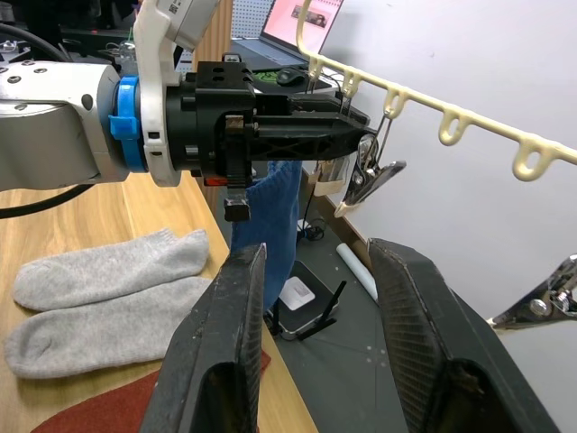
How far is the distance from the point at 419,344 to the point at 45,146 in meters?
0.17

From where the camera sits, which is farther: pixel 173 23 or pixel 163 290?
pixel 163 290

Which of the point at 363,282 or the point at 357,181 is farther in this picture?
the point at 363,282

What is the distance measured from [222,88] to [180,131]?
0.096ft

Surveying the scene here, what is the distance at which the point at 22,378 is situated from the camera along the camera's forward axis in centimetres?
27.3

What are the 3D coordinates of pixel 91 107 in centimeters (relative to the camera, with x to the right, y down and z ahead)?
(-9.0, -4.8, 15.7)

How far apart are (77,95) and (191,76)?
2.20 inches

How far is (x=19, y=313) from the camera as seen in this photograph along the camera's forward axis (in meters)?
0.32

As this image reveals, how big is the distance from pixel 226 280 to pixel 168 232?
0.37 meters

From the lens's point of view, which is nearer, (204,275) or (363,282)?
(204,275)

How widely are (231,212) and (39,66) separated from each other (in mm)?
115

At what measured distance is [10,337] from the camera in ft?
0.96

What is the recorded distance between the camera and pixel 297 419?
28.9cm

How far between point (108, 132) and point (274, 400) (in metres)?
0.25

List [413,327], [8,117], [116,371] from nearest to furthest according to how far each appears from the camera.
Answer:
[413,327] → [8,117] → [116,371]

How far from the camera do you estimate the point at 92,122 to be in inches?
6.30

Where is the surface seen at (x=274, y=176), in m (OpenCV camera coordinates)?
(-0.010, -0.027, 0.247)

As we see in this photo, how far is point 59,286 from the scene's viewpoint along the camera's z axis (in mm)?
329

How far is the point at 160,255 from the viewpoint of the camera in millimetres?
384

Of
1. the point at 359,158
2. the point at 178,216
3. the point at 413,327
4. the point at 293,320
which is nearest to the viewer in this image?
the point at 413,327

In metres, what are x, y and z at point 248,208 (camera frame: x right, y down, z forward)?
(-0.022, -0.003, 0.187)

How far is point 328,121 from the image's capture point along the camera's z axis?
0.19m

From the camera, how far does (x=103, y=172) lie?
0.18 m
